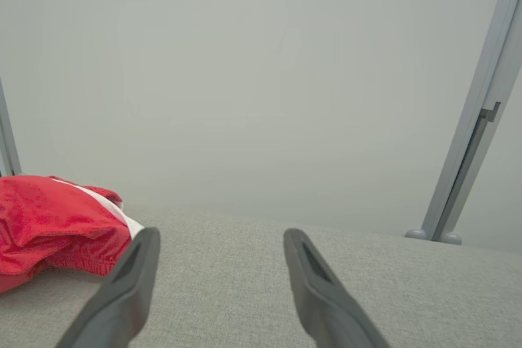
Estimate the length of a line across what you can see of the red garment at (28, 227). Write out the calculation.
Real span ≈ 8.5 cm
Endpoints: (18, 176), (38, 272)
Span in pixels = √((38 − 18)² + (272 − 176)²) = 98 px
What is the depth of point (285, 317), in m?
0.259
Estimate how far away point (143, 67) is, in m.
0.648
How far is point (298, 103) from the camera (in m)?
0.615
